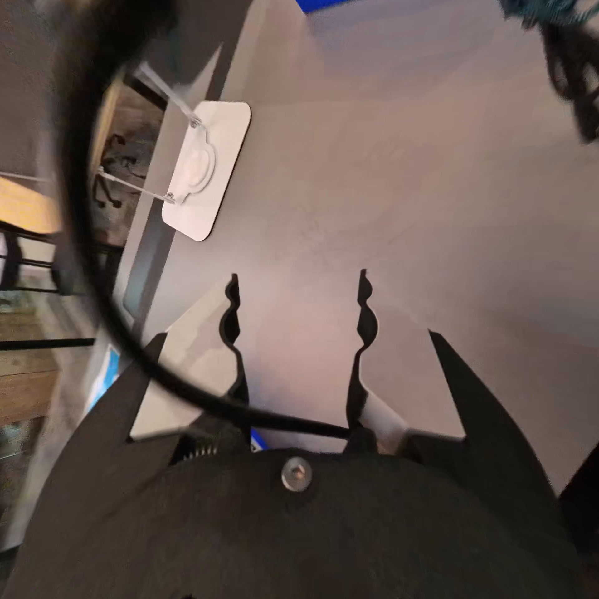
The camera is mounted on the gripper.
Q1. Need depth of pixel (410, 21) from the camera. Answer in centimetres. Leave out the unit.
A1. 26.0

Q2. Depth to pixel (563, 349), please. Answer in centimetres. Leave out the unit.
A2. 18.1

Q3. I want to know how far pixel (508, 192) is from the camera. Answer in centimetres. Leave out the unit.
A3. 20.5

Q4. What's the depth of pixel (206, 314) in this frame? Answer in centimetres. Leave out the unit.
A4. 9.8

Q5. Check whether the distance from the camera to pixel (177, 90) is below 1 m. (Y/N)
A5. Y

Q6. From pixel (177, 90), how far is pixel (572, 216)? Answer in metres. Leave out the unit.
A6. 0.661

